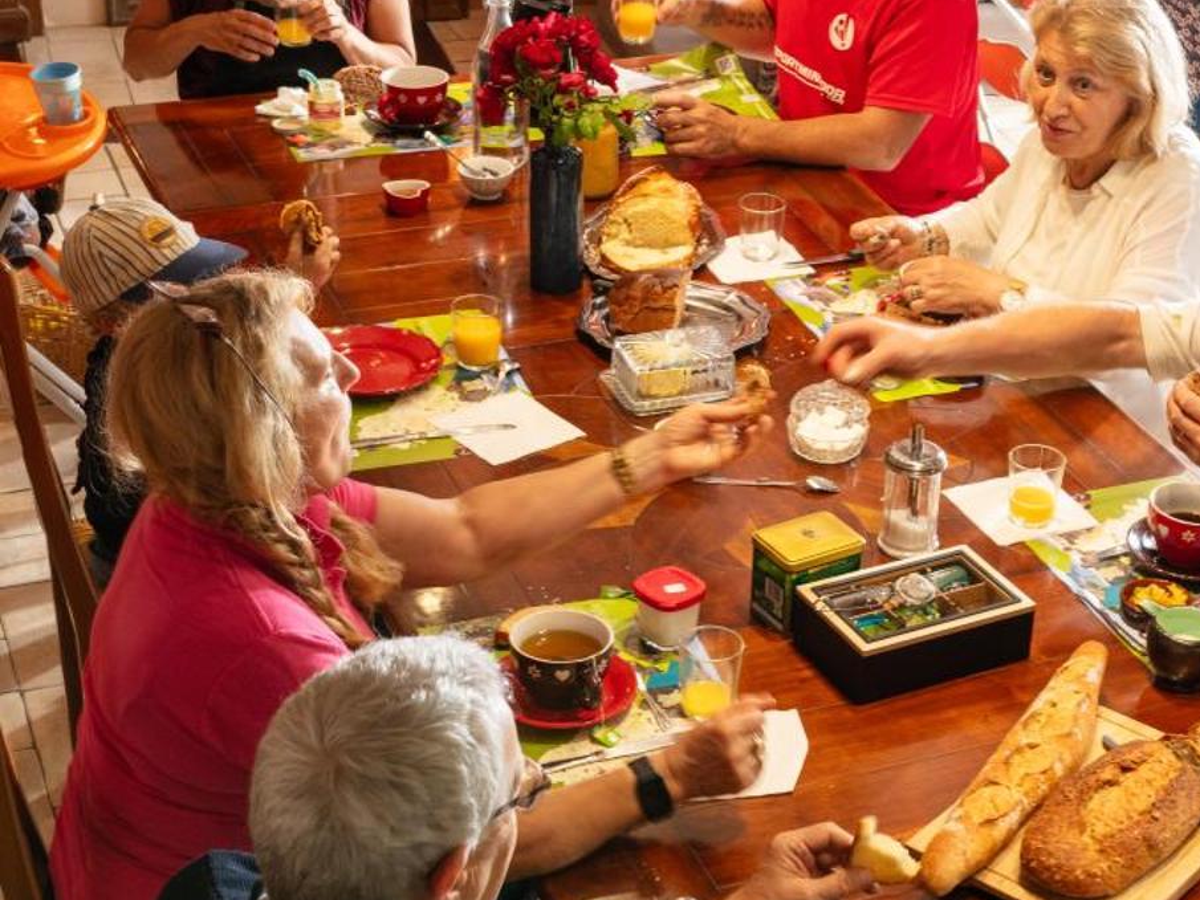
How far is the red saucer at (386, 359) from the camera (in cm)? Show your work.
Edges: (333, 347), (441, 348)
Real span across the line of sight ~ 15.4 cm
Span in the image = sqrt((441 - 333)**2 + (348 - 347)**2) = 108 px
Focal length ~ 2260 px
Depth = focal length * real span / span in the image = 2260 * 15.4 / 108 = 322.3 cm
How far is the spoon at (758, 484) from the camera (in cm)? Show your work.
Edges: (692, 480), (839, 487)
Real span across the line of sight ~ 19.4 cm
Span in the image = sqrt((839 - 692)**2 + (487 - 480)**2) = 147 px
Depth = focal length * real span / span in the image = 2260 * 19.4 / 147 = 298.3 cm
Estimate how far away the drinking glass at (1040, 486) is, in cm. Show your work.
Edges: (1036, 442), (1036, 530)
Real span across the line of sight ~ 11.4 cm
Span in the image = 530 - 442 = 88 px
Depth = focal length * real span / span in the image = 2260 * 11.4 / 88 = 292.8 cm
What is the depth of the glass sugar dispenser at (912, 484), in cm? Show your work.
Edges: (916, 424), (907, 558)
Real span across the line of sight ~ 16.7 cm
Span in the image = sqrt((916 - 907)**2 + (558 - 424)**2) = 134 px
Depth = focal length * real span / span in the image = 2260 * 16.7 / 134 = 281.7 cm
